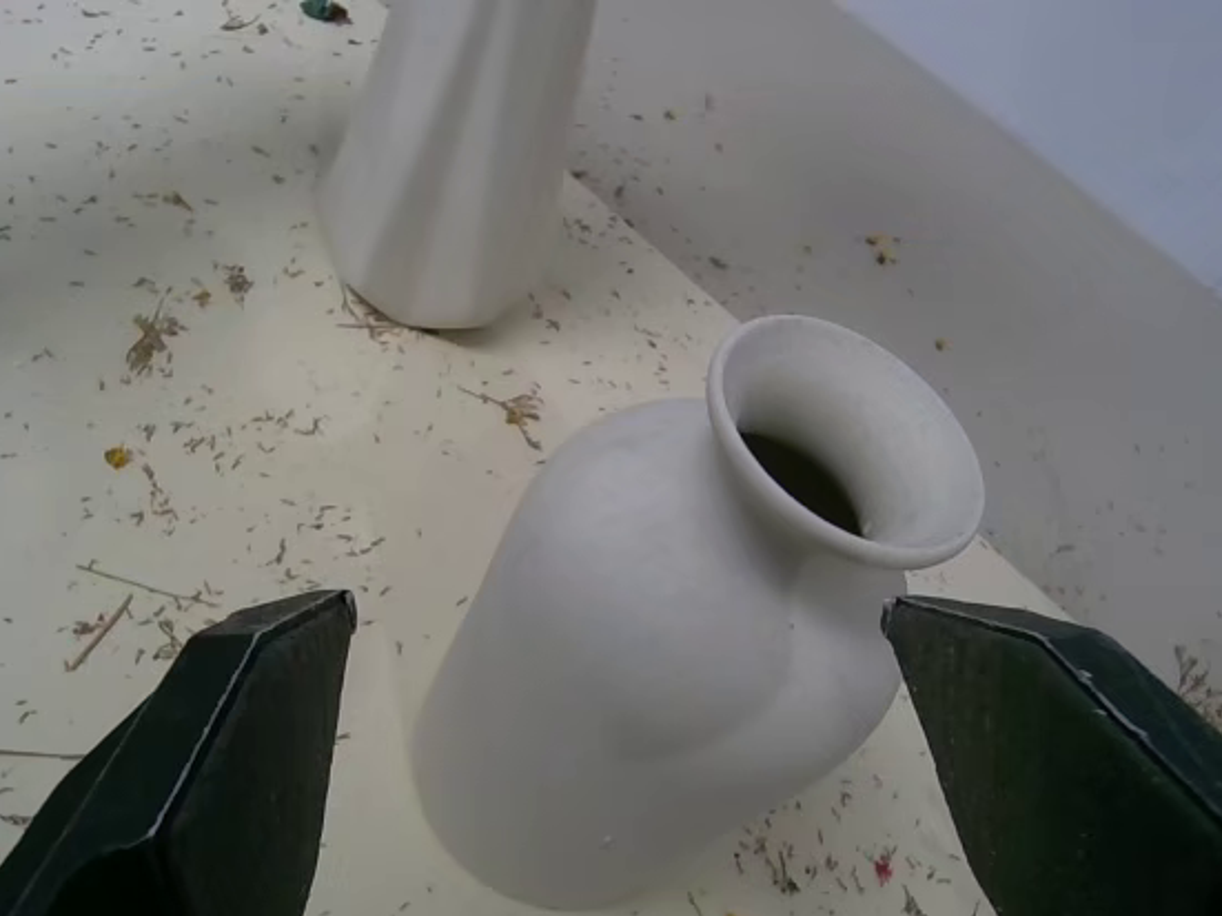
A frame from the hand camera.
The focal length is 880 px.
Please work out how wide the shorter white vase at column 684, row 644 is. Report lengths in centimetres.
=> 6.9 centimetres or so.
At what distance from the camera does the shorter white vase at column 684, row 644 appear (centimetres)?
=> Somewhere near 12.7 centimetres.
